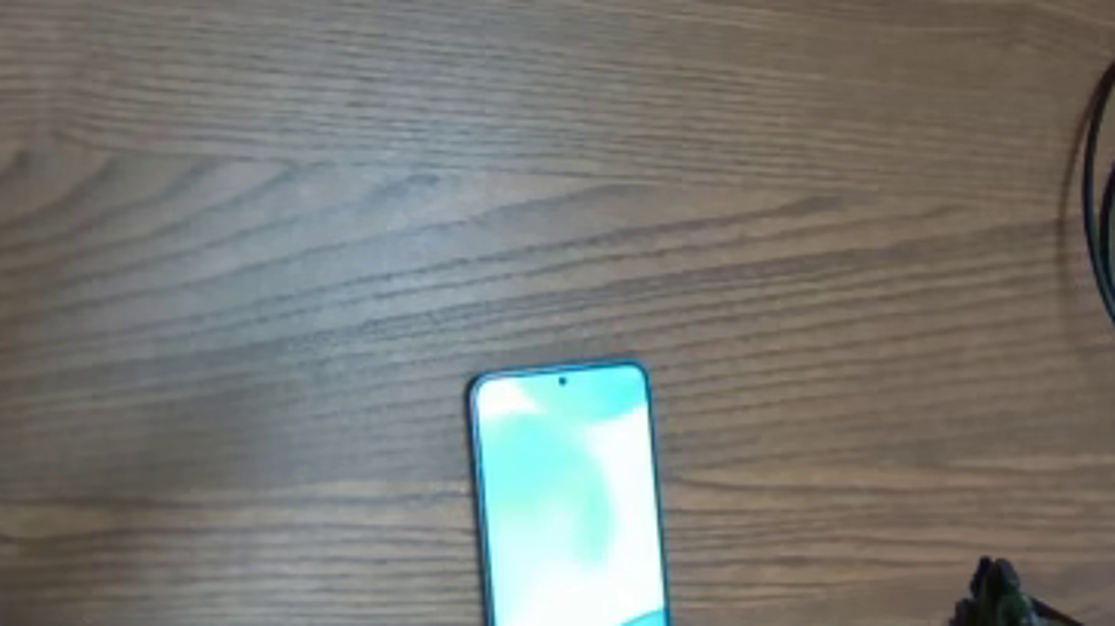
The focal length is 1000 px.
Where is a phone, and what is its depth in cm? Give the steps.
Position in the image: (563, 428)
Edges: (486, 579), (661, 563)
Apparent size = √((661 − 486)² + (579 − 563)²) = 176 px
Real size ≈ 7.3 cm
Distance from the camera = focal length × real size / apparent size = 1000 × 7.3 / 176 = 41.5 cm
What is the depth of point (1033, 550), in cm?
47.6
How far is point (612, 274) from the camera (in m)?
0.41
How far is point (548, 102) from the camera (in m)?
0.41
